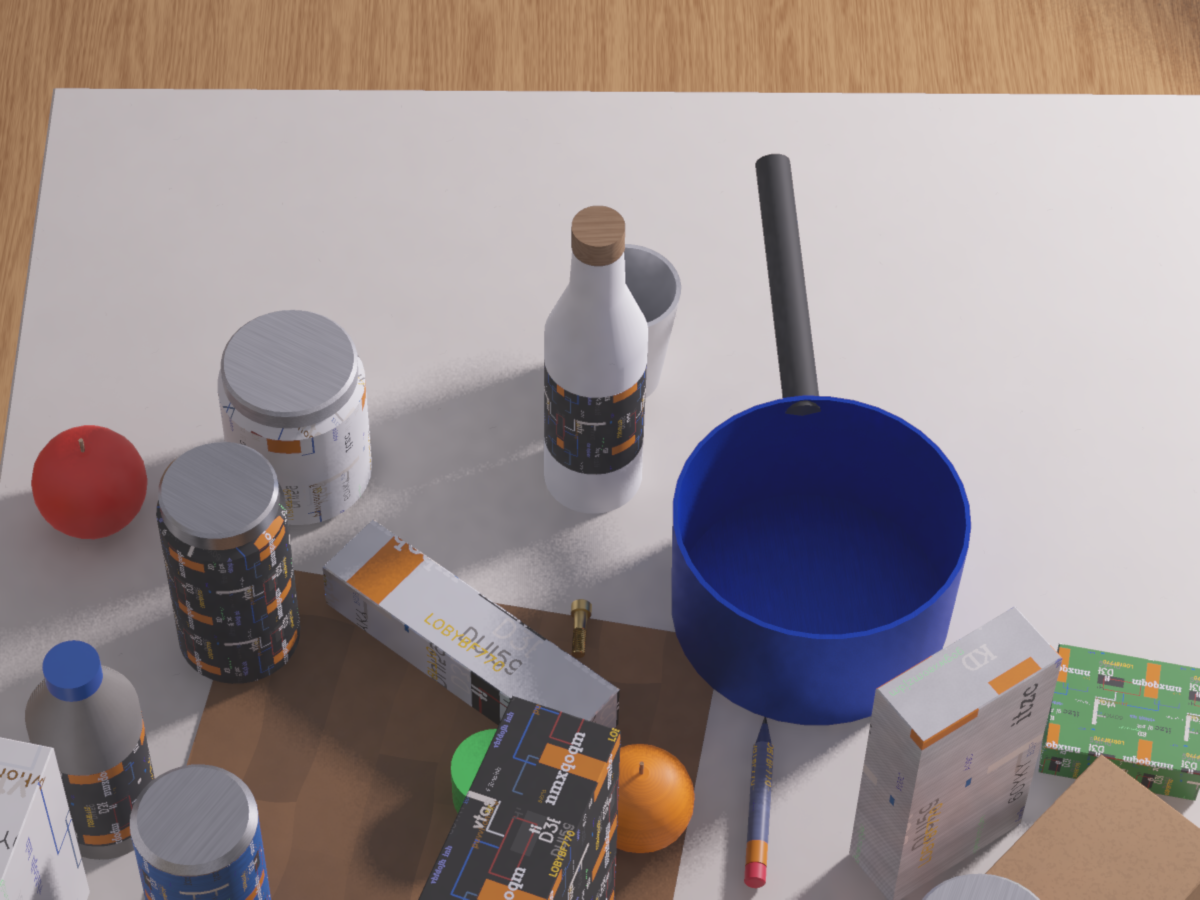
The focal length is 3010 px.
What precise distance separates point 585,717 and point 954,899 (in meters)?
0.27

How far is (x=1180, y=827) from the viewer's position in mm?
1649

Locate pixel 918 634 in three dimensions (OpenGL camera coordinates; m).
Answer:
(0.179, -0.104, -1.692)

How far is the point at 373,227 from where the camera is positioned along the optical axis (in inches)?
77.17

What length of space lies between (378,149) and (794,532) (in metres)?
0.41

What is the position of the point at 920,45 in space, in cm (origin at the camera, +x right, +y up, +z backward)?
(33.1, 41.7, -310.7)

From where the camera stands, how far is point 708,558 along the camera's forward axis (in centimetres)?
180.1

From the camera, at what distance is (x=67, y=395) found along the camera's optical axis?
1.87 metres

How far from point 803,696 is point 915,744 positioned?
0.18 meters

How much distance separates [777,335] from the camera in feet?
5.86

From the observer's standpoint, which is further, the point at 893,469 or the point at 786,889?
the point at 893,469

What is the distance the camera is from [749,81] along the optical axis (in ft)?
10.08

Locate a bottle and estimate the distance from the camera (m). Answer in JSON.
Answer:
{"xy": [595, 373], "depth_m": 1.716}

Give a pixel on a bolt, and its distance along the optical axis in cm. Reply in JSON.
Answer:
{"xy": [580, 625], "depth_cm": 176.3}

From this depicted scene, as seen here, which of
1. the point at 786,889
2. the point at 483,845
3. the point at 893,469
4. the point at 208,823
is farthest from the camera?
the point at 893,469

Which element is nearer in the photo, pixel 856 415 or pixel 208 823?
pixel 208 823

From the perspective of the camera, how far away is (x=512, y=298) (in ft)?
6.32

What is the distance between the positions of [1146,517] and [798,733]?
26.7 centimetres

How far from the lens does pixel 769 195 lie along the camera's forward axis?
182.1 centimetres
